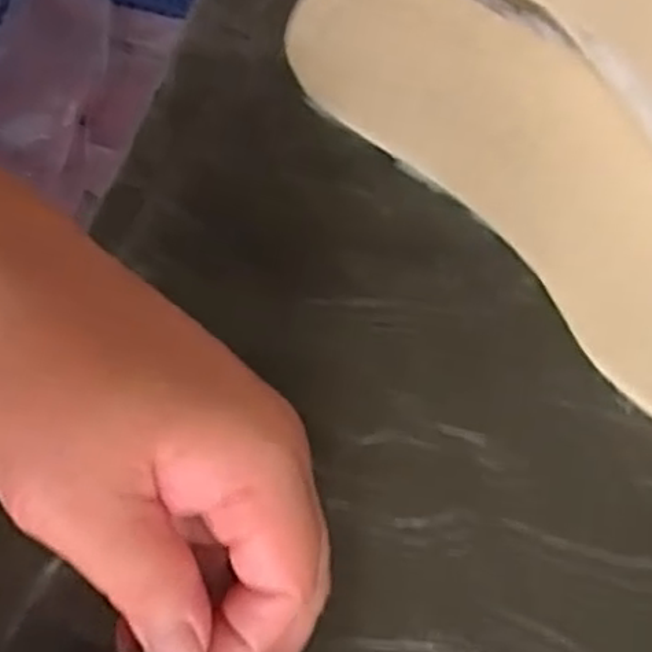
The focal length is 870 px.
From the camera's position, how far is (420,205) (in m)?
0.334

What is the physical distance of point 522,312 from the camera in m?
0.312

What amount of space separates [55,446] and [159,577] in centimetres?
4.3

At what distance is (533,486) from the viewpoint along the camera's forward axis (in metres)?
0.288

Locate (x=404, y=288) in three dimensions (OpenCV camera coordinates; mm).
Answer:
(30, -14, 324)

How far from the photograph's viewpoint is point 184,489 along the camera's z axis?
223 mm

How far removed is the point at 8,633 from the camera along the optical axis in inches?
12.13

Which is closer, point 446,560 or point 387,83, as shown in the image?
point 446,560

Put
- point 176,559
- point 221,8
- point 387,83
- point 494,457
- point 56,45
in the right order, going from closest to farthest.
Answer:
point 176,559
point 494,457
point 387,83
point 221,8
point 56,45

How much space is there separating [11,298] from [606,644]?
0.201 metres

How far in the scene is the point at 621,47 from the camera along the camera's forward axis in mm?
278

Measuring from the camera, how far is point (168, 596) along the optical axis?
0.735ft

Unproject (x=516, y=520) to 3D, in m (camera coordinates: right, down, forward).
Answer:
(0.065, 0.066, 0.286)

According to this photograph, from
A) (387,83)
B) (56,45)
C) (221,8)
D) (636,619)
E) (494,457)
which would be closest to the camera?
(636,619)

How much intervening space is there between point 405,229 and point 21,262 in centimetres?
14.7

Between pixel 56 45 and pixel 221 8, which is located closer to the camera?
pixel 221 8

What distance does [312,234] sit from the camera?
338mm

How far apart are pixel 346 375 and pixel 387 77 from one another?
0.118 m

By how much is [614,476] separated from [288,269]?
0.465 feet

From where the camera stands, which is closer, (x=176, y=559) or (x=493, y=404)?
(x=176, y=559)

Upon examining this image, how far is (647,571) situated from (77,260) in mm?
197

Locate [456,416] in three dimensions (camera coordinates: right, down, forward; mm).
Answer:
(46, 32, 301)

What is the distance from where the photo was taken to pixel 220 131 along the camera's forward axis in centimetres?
36.0
